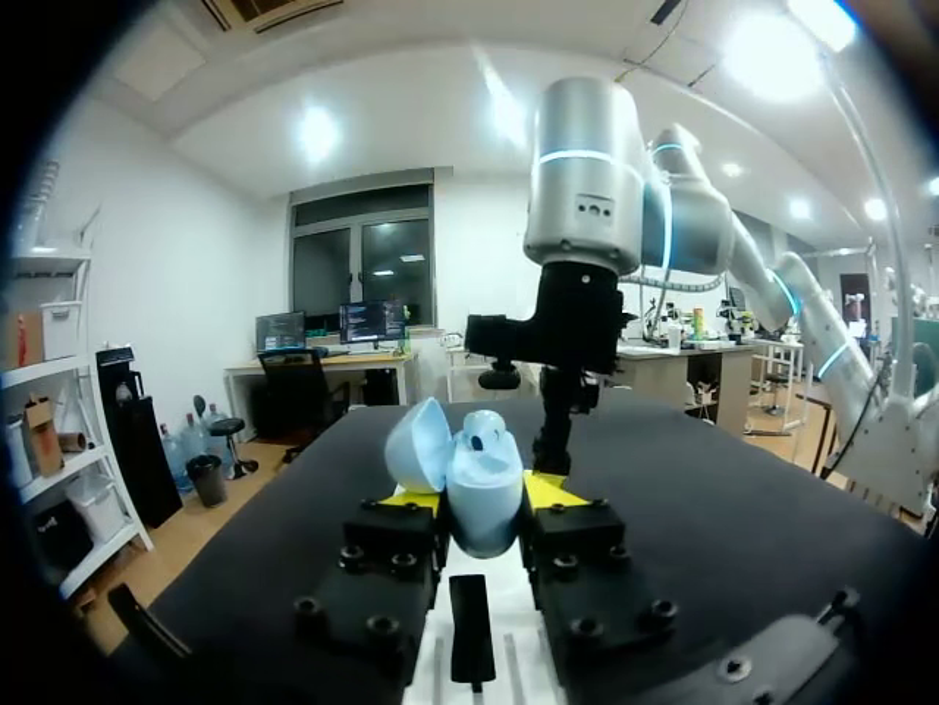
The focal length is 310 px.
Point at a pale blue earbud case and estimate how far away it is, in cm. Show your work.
Pixel: (473, 476)
Opposite edges: (446, 484), (523, 484)
Size in pixels = 523 - 446 = 77 px
True size ≈ 2.4 cm
Distance from the camera = focal length · true size / size in pixels = 310 · 2.4 / 77 = 9.7 cm
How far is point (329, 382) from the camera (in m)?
2.07
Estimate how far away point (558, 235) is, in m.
0.19
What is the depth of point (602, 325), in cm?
20.2
